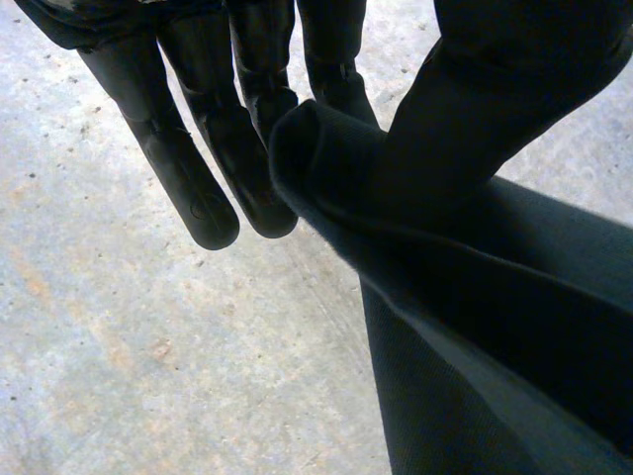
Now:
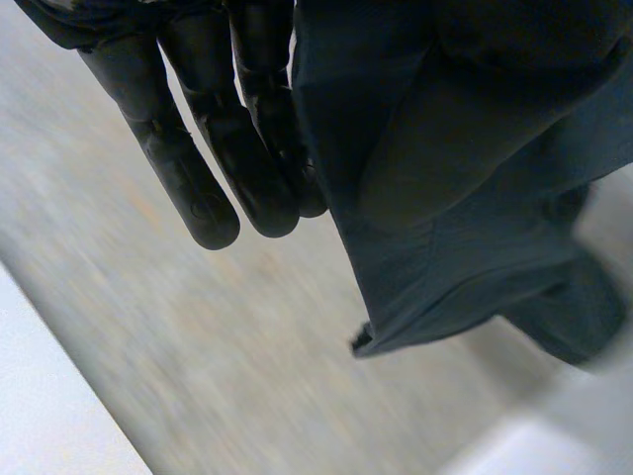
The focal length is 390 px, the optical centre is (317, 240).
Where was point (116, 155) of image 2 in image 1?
[12, 226]
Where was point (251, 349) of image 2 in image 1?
[134, 443]
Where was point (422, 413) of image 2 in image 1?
out of view
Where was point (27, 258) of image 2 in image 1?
out of view
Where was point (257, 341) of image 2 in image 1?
[142, 435]
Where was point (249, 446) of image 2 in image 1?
out of view
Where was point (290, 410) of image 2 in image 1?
out of view
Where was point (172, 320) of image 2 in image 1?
[49, 408]
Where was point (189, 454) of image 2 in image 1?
out of view
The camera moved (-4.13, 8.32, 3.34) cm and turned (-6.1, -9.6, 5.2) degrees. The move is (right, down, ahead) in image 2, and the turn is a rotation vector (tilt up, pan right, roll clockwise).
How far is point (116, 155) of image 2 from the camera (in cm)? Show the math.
Match in image 1: (12, 226)
Lens distortion: small
With the camera's turn undone = (12, 226) rotated by (6.1, 9.6, -5.2) degrees = (103, 210)
Parallax in y = 210 - 155 = 55 px
Pixels from centre = 210 - 240 = -30 px
Depth = (focal length * move down - pixels from centre * move ahead) / parallax = (390 * 8.32 - (-30) * 3.34) / 55 = (3244.8 - (-100.2)) / 55 = 3345 / 55 = 60.8 cm
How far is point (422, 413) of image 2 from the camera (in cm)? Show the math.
Match in image 1: out of view, so can't triangulate
Depth: about 56.6 cm
